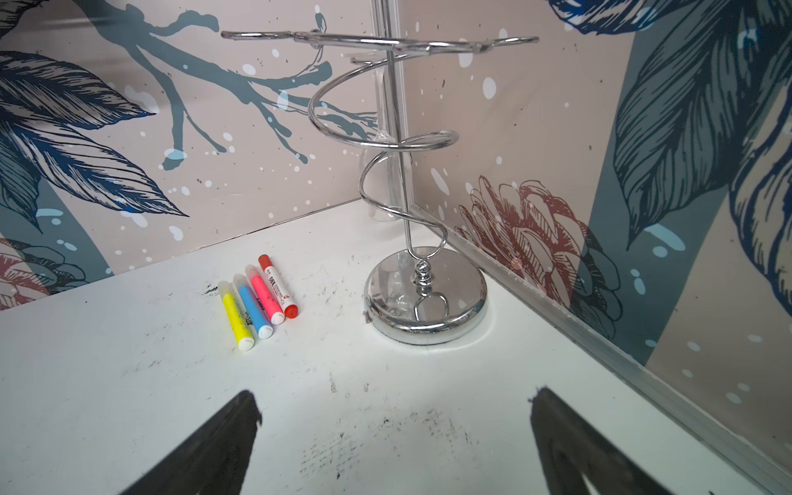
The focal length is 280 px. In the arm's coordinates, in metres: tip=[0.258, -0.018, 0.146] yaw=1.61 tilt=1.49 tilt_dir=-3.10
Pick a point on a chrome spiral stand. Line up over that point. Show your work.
Chrome spiral stand: at (427, 296)
Where the gripper would land: below the picture
Gap right in the picture ≈ 0.029 m
Gap up in the picture ≈ 0.184 m
Picture right, in the arm's axes = (cos(yaw), sin(yaw)) = (cos(1.61), sin(1.61)) = (-0.039, 0.999)
Picture up, in the arm's axes = (-sin(yaw), cos(yaw)) = (-0.999, -0.039)
Move = gap right × picture right + gap up × picture up = 0.029 × (-0.039, 0.999) + 0.184 × (-0.999, -0.039) = (-0.185, 0.022) m
New position = tip + move = (0.258, -0.018) + (-0.185, 0.022) = (0.073, 0.004) m
Length of the move = √((-0.185)² + 0.022²) = 0.186 m
Lined up to begin with (within 0.02 m)? 0.186 ≥ 0.02, so no
